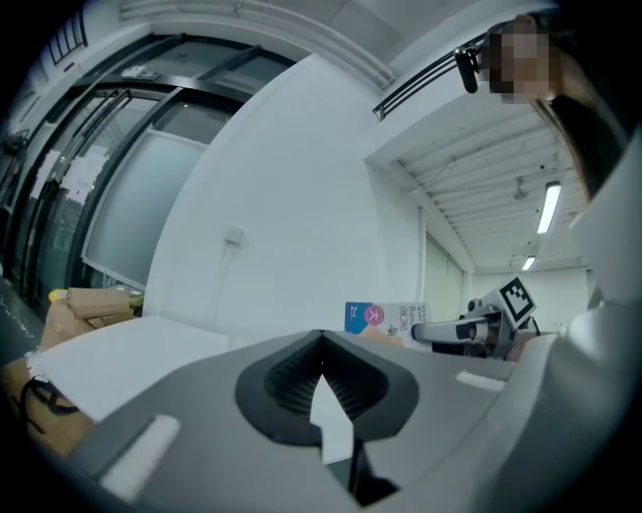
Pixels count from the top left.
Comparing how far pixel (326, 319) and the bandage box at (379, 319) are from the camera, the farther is pixel (326, 319).
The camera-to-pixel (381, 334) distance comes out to 17 centimeters.
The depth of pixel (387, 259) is 137 centimeters.
